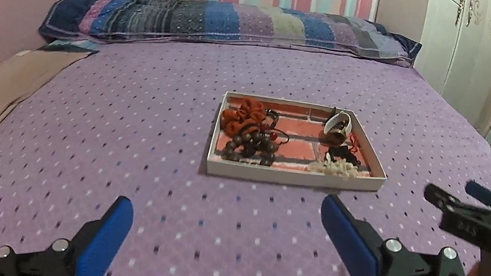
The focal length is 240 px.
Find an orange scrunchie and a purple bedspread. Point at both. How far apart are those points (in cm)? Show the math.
Orange scrunchie: at (251, 112), depth ≈ 48.8 cm
Purple bedspread: at (124, 121), depth ≈ 50.0 cm
Offset across the image ≈ 28.4 cm
Depth offset = 50.0 - 48.8 = 1.2 cm
Total distance = √(offset across the image² + depth offset²) = √(28.4² + 1.2²) = 28.4 cm
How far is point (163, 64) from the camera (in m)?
0.793
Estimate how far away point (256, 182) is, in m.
0.382
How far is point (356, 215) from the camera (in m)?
0.325
